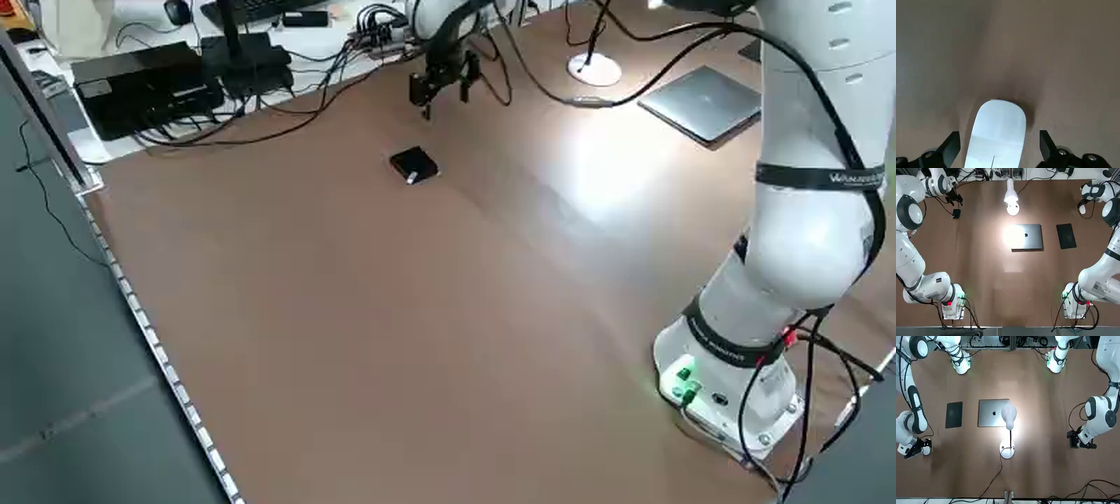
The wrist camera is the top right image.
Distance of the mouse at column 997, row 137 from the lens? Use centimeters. 15.0 centimeters
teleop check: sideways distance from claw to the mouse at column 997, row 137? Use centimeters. Left: 0.3 centimeters
